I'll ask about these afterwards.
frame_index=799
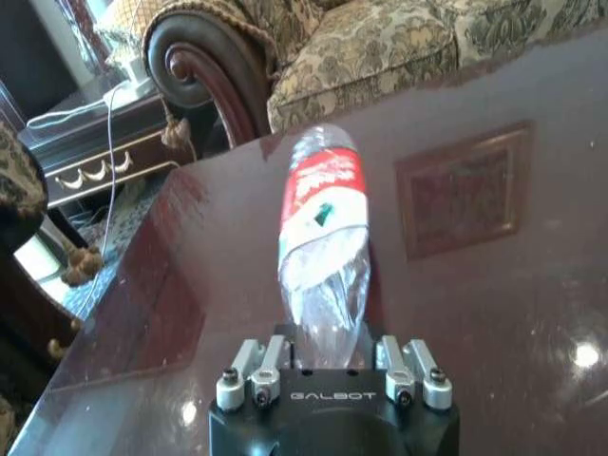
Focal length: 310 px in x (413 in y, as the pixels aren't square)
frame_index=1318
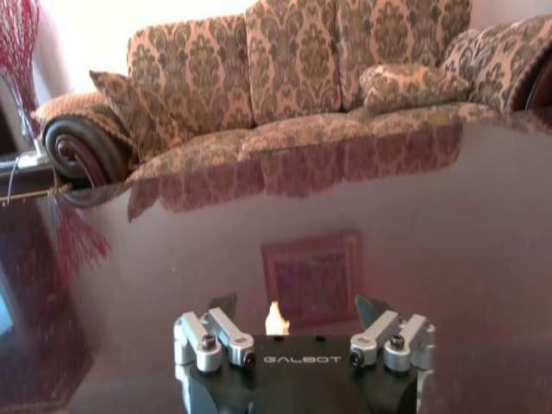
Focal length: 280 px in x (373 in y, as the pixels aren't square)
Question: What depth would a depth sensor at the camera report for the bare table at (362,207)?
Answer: roughly 0.454 meters

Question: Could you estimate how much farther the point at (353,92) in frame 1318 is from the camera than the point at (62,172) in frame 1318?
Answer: roughly 0.365 meters

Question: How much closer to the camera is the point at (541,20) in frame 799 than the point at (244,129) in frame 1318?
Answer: 0.918 meters

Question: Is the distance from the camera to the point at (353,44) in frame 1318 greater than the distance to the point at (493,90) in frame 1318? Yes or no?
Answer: yes

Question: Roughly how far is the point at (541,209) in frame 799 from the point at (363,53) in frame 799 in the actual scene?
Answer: roughly 0.668 meters

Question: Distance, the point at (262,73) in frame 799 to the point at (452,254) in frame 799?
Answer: roughly 0.806 meters

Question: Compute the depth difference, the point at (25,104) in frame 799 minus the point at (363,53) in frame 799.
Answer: roughly 0.713 meters

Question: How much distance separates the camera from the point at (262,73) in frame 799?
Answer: roughly 0.931 meters

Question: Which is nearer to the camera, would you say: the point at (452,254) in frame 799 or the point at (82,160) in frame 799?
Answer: the point at (452,254) in frame 799

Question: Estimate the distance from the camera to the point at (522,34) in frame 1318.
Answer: roughly 1.105 meters

